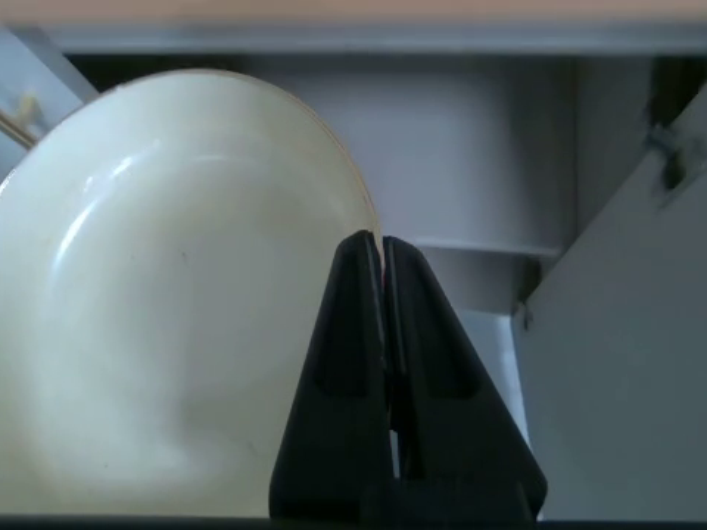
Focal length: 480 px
Input: How long would a straight line from the plate at (153, 295) to point (44, 479) be? Reply in plain English.
Output: 6.3 cm or so.
Input: If I'm looking through this camera, how far away is the plate at (153, 295)? Reply in plain English.
Output: That's 16.4 cm.
Input: What is the true 3D distance from point (656, 156) to point (685, 436)? Reply in plain English.
Output: Roughly 17.0 cm.
Input: how much further is point (585, 440) than point (209, 106) from the cam
Reply in plain English.
Output: by 30.2 cm
Input: How do point (44, 479) and point (656, 156) compare, which is closer to the camera? Reply in plain English.
Output: The closer one is point (44, 479).
Input: Please tell me the depth of point (685, 436) as seen from the camera. Reply in plain English.
Output: Roughly 29.2 cm from the viewpoint.
Input: For this image, determine the depth of point (644, 414). Reply in plain English.
Output: Looks like 34.0 cm.
